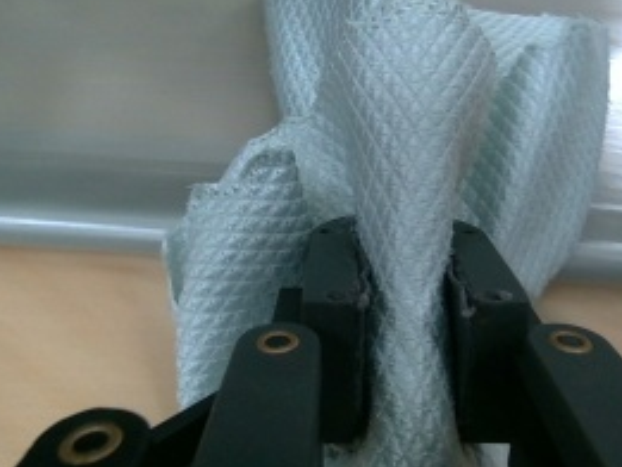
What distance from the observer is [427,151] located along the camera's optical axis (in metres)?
0.087

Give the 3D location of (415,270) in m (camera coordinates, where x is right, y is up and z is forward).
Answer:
(0.017, -0.006, 0.082)

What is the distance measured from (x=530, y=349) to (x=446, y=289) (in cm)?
1.8

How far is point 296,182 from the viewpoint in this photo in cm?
10.4

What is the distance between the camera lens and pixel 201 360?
0.319 ft

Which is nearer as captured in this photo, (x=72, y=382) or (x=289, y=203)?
(x=289, y=203)

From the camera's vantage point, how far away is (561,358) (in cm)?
6.4

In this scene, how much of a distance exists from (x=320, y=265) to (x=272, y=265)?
1.8cm

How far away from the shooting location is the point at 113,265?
18.5 centimetres

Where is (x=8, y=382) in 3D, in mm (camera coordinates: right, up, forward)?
(-98, -49, 176)

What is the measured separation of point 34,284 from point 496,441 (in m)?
0.164

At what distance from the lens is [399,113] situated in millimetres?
88

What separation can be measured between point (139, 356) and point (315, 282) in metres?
0.118

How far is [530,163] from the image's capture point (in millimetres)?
117

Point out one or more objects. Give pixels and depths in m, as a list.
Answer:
- cloth (420, 127): 0.087 m

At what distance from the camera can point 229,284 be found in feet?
0.320

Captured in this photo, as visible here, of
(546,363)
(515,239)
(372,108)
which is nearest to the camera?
(546,363)

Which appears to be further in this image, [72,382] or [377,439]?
[72,382]
